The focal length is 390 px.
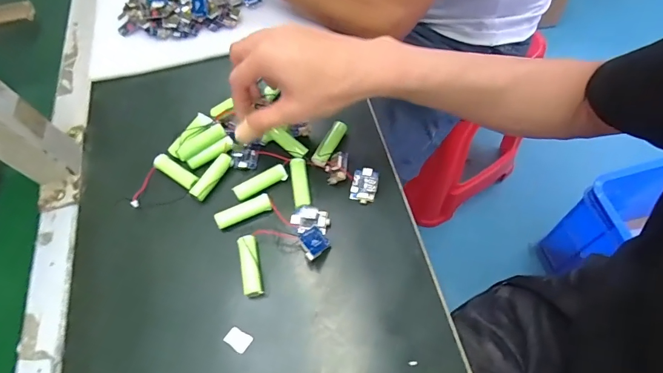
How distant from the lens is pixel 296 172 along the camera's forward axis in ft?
1.211

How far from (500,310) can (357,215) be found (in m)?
0.232

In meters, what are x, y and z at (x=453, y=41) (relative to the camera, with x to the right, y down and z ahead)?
(0.206, -0.246, 0.662)

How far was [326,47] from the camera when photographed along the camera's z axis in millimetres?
290

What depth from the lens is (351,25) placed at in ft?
1.465

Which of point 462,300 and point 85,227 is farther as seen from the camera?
point 462,300

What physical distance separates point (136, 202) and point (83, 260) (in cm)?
6.6

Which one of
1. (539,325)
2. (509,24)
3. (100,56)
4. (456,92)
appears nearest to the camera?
(456,92)

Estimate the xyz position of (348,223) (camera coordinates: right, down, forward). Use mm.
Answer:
(15, 33, 349)

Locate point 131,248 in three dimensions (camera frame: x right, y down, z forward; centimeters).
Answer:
(-18.2, 5.6, 35.4)

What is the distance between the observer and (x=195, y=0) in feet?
1.566

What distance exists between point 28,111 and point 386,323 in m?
0.361

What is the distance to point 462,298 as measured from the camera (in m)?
1.143

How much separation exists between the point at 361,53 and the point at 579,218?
831 mm

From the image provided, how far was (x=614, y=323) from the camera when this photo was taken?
14.09 inches

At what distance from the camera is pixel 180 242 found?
359 mm

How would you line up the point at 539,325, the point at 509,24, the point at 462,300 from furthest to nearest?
1. the point at 462,300
2. the point at 509,24
3. the point at 539,325

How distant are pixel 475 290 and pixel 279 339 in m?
0.974

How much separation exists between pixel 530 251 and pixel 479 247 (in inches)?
5.33

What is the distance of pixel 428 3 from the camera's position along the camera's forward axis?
1.413 feet

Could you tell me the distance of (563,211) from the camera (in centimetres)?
105.8

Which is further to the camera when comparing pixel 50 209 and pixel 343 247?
pixel 50 209

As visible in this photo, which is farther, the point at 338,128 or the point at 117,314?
the point at 338,128
